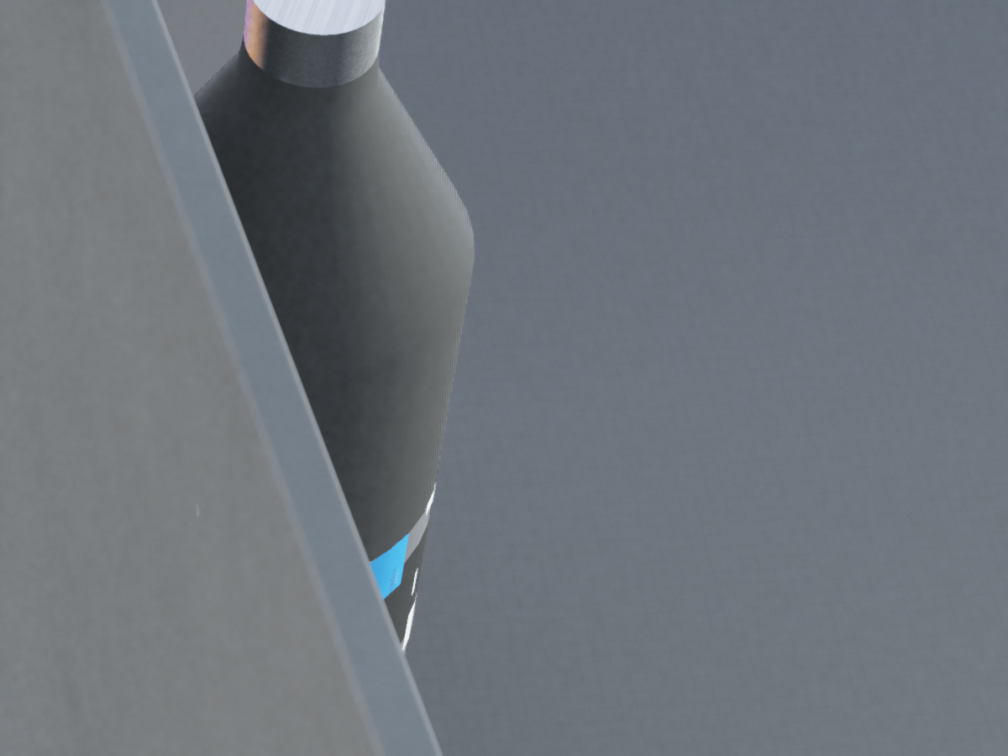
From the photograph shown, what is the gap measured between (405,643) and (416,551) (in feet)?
0.149

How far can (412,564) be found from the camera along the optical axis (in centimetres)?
88.8

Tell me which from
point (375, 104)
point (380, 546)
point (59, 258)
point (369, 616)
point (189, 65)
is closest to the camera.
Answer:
point (369, 616)

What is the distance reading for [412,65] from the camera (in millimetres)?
2183

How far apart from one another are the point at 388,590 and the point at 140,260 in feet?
1.255

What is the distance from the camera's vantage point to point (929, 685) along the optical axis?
191.2cm

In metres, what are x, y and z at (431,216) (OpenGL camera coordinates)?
(-0.017, 0.037, -0.807)

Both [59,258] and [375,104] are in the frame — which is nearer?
[59,258]

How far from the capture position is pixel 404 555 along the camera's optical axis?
0.877 metres

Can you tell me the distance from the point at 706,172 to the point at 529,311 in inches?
6.63

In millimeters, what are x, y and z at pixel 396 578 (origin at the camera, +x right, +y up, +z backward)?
(-27, -50, -881)

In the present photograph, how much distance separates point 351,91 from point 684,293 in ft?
4.318

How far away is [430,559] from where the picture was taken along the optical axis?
1.926 metres

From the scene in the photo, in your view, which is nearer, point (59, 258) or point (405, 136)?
point (59, 258)

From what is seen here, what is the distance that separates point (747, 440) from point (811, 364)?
75mm

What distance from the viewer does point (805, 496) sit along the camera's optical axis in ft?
6.531

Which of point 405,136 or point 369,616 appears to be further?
point 405,136

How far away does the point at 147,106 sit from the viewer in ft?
1.608

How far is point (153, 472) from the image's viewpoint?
522 millimetres

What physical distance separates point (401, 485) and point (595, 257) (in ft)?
4.104

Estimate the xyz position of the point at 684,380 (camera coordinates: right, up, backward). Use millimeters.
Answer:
(104, -1, -2037)

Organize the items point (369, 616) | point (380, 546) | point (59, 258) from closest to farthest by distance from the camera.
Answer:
1. point (369, 616)
2. point (59, 258)
3. point (380, 546)

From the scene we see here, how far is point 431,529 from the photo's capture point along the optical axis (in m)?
1.940
